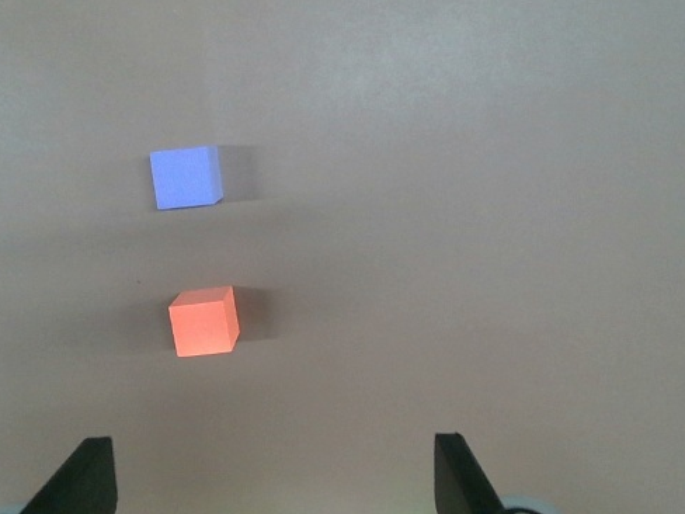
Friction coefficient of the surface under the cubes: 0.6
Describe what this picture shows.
Two small cubes, one blue and one orange, sit apart on a plain surface, with two dark gripper fingers reaching in at the bottom edge.
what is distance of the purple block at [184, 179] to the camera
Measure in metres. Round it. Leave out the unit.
0.55
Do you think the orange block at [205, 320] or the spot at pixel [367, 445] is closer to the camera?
orange block at [205, 320]
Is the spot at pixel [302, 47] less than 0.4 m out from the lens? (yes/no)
No
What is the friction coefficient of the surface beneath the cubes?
The friction coefficient of the surface is 0.6.
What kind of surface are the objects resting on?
They are on a plain, smooth grey-brown surface.
